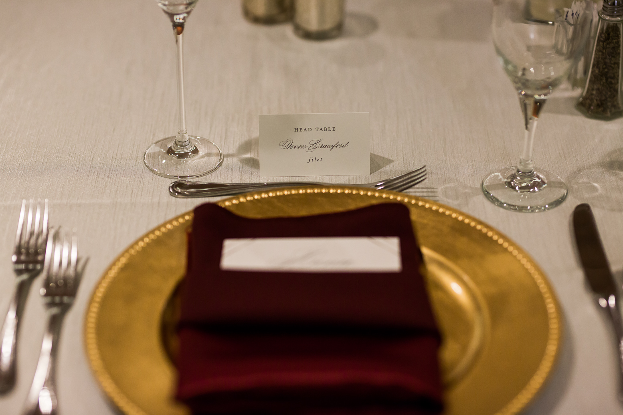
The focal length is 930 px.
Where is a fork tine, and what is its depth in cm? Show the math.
Position in the image: (20, 228)
Edge pixels: (16, 254), (24, 199)
Apparent span = √((24 − 16)² + (254 − 199)²) = 56 px
True span ≈ 3.9 cm
Depth = focal length × true span ÷ apparent span = 930 × 3.9 ÷ 56 = 64.8 cm
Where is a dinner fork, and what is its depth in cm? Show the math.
Position in the image: (243, 188)
Edge pixels: (168, 190), (425, 178)
Apparent span = √((425 − 168)² + (190 − 178)²) = 257 px
True span ≈ 19.9 cm
Depth = focal length × true span ÷ apparent span = 930 × 19.9 ÷ 257 = 72.0 cm
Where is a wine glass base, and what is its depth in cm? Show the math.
Position in the image: (526, 197)
Edge pixels: (482, 188), (567, 193)
Apparent span = √((567 − 482)² + (193 − 188)²) = 85 px
True span ≈ 6.6 cm
Depth = focal length × true span ÷ apparent span = 930 × 6.6 ÷ 85 = 72.2 cm
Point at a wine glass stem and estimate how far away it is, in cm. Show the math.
Position in the image: (181, 112)
Edge pixels: (179, 26), (183, 150)
Apparent span = √((183 − 179)² + (150 − 26)²) = 124 px
True span ≈ 10.2 cm
Depth = focal length × true span ÷ apparent span = 930 × 10.2 ÷ 124 = 76.5 cm
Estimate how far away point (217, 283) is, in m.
0.570
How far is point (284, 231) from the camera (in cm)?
61.1
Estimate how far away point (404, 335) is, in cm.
55.2
